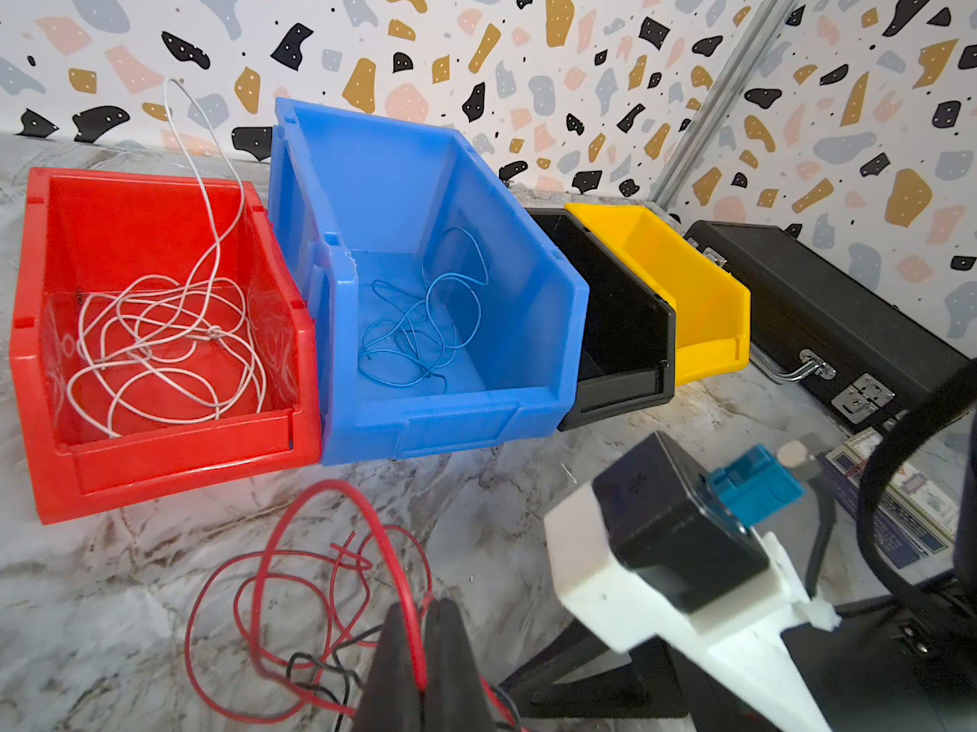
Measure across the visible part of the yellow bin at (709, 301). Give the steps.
Physical size ≈ 18.2 cm
Edges: (630, 206), (732, 371)
Size in the image = √((732 - 630)² + (371 - 206)²) = 194 px
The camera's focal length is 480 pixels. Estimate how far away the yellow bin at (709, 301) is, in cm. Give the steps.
Depth = focal length × physical size / size in the image = 480 × 18.2 / 194 = 45.0 cm
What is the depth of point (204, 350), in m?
0.305
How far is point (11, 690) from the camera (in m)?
0.176
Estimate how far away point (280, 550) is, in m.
0.238
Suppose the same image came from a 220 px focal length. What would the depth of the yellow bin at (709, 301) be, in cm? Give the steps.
Depth = focal length × physical size / size in the image = 220 × 18.2 / 194 = 20.6 cm
